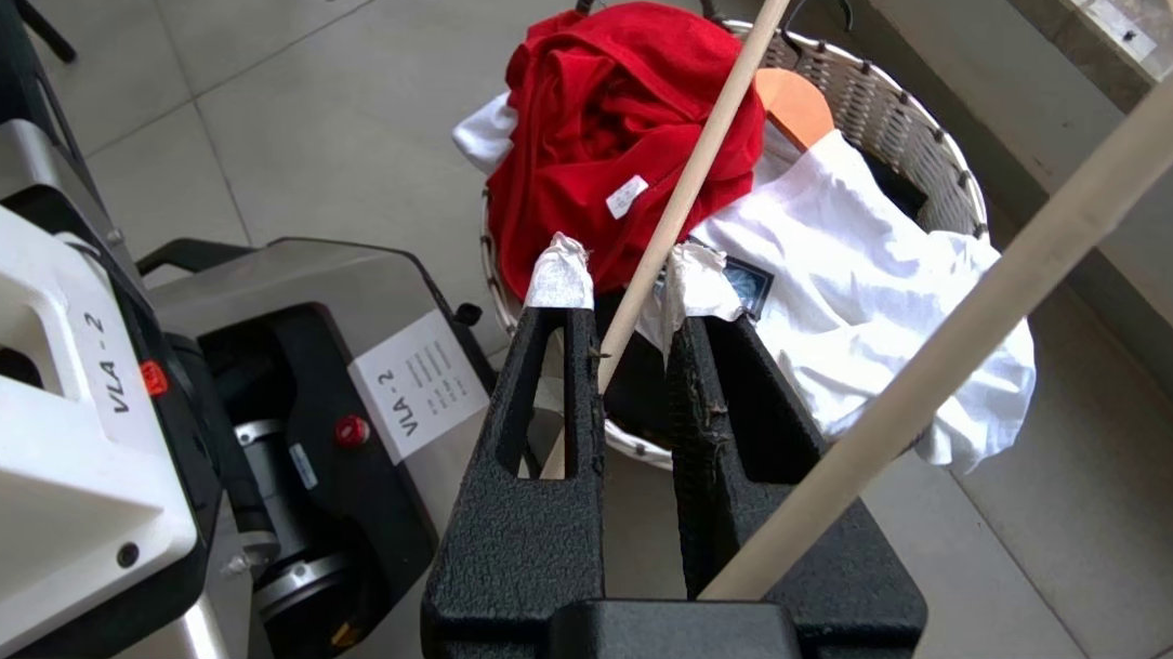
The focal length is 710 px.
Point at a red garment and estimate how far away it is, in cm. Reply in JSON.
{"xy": [615, 70], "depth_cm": 48.3}
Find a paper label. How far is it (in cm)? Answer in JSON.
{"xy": [418, 384], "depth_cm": 60.1}
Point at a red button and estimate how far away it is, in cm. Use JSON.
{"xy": [351, 427], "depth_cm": 59.8}
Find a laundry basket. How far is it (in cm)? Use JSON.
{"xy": [884, 122], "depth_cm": 54.4}
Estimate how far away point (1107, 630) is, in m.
0.667
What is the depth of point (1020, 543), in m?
0.708
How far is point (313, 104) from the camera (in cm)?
103.9
